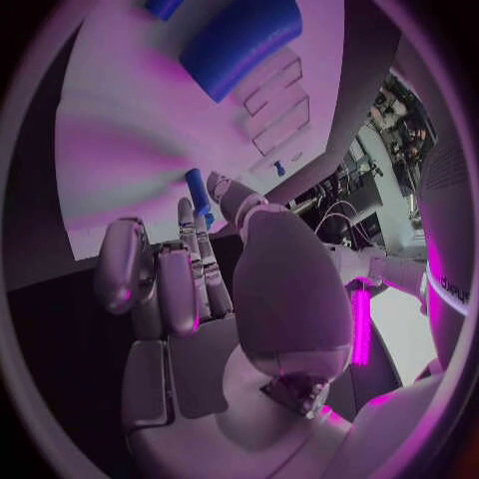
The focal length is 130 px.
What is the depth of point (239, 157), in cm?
16.0
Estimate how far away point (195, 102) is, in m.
0.077
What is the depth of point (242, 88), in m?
0.081
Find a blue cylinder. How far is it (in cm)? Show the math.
Location: (199, 194)
Endpoints: (192, 170), (204, 214)
Size in the image = √((204 − 192)² + (214 − 170)²) = 46 px
Actual size ≈ 3.9 cm
Distance from the camera = focal length × actual size / size in the image = 130 × 3.9 / 46 = 11.0 cm
